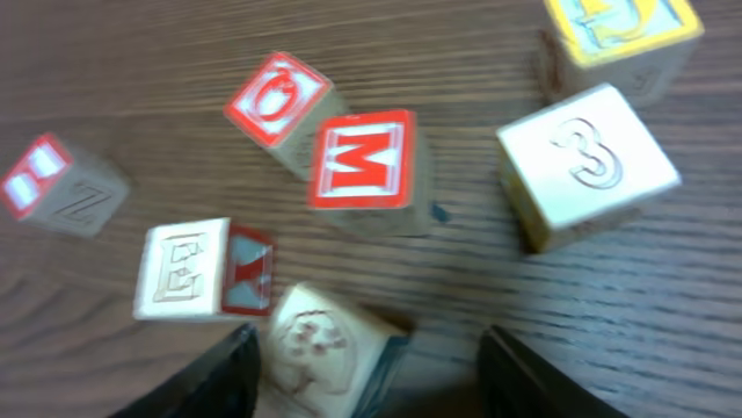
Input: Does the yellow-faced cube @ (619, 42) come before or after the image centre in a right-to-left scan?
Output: before
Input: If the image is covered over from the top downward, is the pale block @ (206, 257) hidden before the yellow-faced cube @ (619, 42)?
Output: no
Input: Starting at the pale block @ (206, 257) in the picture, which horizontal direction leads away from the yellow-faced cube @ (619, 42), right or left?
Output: left
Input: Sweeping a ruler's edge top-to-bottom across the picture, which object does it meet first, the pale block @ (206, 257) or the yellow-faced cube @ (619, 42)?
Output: the yellow-faced cube
